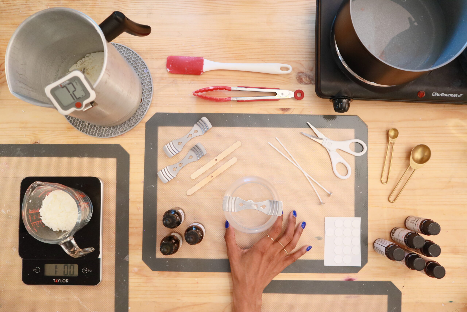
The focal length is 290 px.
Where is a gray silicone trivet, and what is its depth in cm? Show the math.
Location: (140, 110)
Edge pixels: (98, 137), (145, 63)
Size in pixels = sqrt((145 - 98)^2 + (137 - 63)^2) = 88 px
True size ≈ 16.3 cm
Distance = focal length * true size / size in pixels = 290 * 16.3 / 88 = 53.7 cm
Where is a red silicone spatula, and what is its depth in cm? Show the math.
Location: (211, 65)
Edge pixels: (167, 63), (291, 68)
Size in pixels = sqrt((291 - 167)^2 + (68 - 63)^2) = 124 px
True size ≈ 23.3 cm
Distance = focal length * true size / size in pixels = 290 * 23.3 / 124 = 54.5 cm
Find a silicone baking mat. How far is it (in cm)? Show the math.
Location: (251, 165)
Edge pixels: (144, 195), (367, 171)
Size in pixels = sqrt((367 - 144)^2 + (195 - 171)^2) = 224 px
True size ≈ 42.8 cm
Distance = focal length * true size / size in pixels = 290 * 42.8 / 224 = 55.4 cm
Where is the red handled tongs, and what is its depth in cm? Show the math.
Location: (249, 98)
Edge pixels: (193, 93), (304, 95)
Size in pixels = sqrt((304 - 193)^2 + (95 - 93)^2) = 111 px
True size ≈ 20.9 cm
Distance = focal length * true size / size in pixels = 290 * 20.9 / 111 = 54.6 cm
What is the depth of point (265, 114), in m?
0.561
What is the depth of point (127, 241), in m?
0.554
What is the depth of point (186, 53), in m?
0.559
